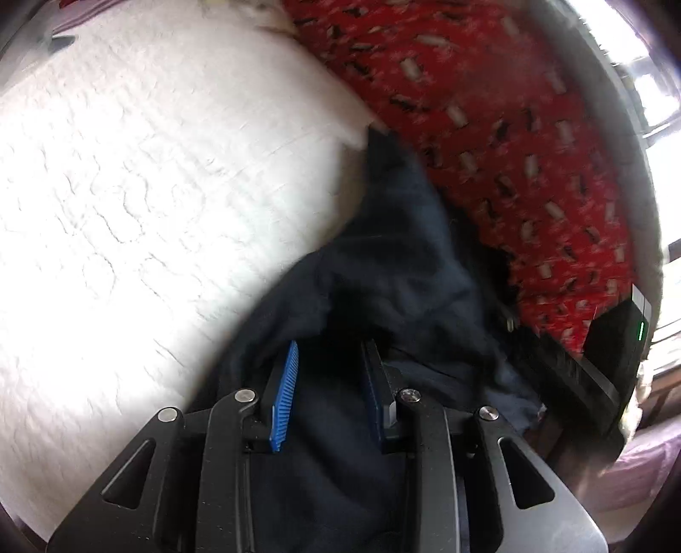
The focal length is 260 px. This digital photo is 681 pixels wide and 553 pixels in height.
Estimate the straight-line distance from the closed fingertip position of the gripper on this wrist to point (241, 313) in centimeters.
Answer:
5.5

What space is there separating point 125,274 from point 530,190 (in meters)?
0.44

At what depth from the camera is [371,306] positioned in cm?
13.7

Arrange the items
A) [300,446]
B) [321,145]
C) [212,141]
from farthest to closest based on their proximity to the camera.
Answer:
[321,145] > [212,141] > [300,446]

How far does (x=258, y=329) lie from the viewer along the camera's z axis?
123 mm

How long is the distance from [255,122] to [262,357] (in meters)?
0.19

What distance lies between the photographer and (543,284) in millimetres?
361

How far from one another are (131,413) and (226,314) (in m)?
0.08

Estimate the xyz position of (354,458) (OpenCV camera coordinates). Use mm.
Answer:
(12, 96, 117)

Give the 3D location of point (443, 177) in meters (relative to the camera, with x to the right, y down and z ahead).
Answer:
(0.166, -0.154, 0.344)

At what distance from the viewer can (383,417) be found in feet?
0.23

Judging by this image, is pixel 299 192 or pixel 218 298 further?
pixel 299 192

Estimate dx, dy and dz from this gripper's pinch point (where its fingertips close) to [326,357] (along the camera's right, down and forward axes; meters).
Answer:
(-0.003, 0.006, 0.006)

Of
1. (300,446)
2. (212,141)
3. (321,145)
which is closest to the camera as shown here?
(300,446)

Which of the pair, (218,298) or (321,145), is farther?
(321,145)

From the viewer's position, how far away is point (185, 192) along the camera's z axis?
139 mm

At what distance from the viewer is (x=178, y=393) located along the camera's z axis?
110 millimetres

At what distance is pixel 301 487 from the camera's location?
0.344ft

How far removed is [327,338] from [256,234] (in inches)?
3.16

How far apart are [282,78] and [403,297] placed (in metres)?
0.26

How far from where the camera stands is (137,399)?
97 mm

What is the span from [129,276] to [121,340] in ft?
0.11

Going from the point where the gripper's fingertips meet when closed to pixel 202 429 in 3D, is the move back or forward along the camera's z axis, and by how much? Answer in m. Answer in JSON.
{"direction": "back", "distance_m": 0.068}

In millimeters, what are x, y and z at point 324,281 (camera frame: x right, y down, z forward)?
(-4, 0, 139)

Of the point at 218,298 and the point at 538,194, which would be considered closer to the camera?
the point at 218,298

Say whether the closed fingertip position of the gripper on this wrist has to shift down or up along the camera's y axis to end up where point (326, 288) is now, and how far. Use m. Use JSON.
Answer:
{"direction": "up", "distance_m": 0.031}

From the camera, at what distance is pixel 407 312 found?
0.471ft
